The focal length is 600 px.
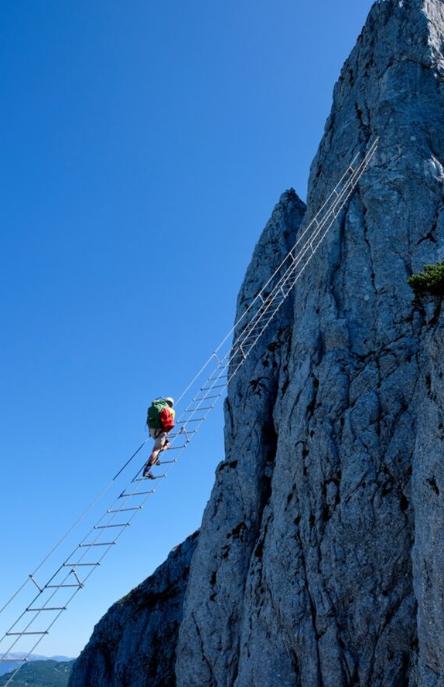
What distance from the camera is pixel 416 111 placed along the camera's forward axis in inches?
1353

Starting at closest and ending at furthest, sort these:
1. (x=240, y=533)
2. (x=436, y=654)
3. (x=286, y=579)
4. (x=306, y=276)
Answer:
(x=436, y=654) < (x=286, y=579) < (x=240, y=533) < (x=306, y=276)

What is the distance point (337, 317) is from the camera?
29.6m

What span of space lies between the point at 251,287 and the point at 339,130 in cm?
1178

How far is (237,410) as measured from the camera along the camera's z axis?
34786 millimetres

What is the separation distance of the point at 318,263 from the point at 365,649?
1949 centimetres

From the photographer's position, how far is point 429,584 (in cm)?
1814

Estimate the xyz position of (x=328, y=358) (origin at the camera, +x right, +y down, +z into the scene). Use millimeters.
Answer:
(4987, 724, 28057)

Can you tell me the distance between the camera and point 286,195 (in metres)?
45.8

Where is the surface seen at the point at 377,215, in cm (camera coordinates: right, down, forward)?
(823, -681, 3175)

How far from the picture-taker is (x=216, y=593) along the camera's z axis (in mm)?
28086

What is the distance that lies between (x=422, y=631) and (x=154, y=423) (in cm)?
1182

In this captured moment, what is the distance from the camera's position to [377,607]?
69.9ft

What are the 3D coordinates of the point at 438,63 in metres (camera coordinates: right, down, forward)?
(13.11, -16.98, 36.29)

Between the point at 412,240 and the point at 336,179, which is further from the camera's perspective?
the point at 336,179

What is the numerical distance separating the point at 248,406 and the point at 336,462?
931 centimetres

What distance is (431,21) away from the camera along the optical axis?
38.4m

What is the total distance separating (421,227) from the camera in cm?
3000

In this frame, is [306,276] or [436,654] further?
[306,276]

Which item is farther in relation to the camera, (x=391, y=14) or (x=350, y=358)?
(x=391, y=14)

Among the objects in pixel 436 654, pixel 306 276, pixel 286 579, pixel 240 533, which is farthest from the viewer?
pixel 306 276

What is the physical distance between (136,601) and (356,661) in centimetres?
2125

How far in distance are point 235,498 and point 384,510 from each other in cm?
965
